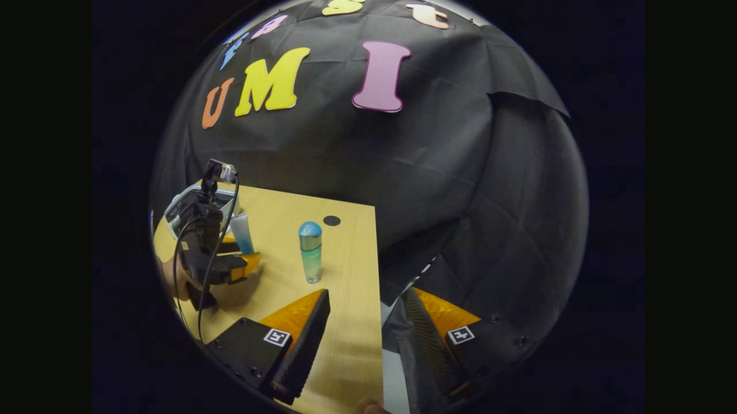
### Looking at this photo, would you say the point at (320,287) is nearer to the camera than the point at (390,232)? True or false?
True.

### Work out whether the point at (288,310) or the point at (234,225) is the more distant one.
The point at (234,225).

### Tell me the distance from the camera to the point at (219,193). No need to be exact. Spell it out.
Forty-seven centimetres.

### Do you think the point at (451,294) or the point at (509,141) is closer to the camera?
The point at (509,141).

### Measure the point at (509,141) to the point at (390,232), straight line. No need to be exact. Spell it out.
Sixty-six centimetres.

